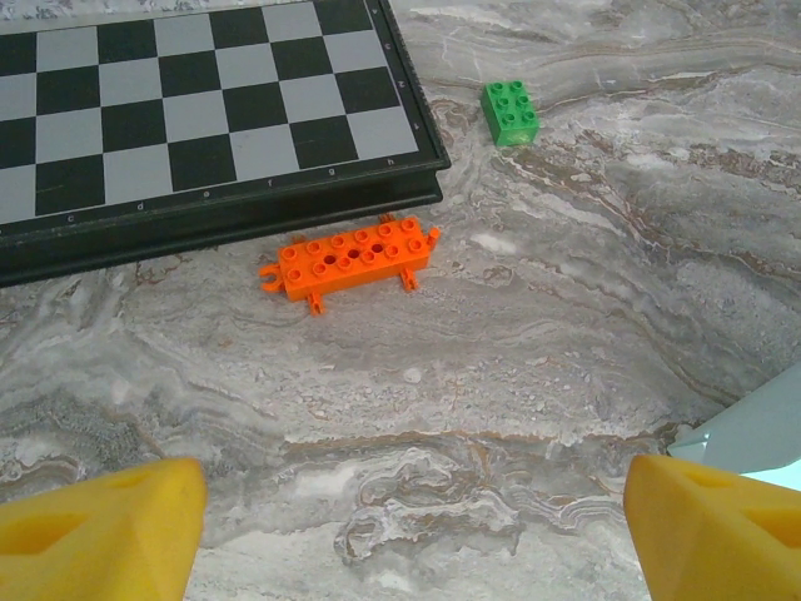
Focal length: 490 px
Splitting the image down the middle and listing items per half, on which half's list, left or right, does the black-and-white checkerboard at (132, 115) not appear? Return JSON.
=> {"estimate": "right"}
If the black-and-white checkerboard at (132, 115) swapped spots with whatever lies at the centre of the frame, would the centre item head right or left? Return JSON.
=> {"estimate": "left"}
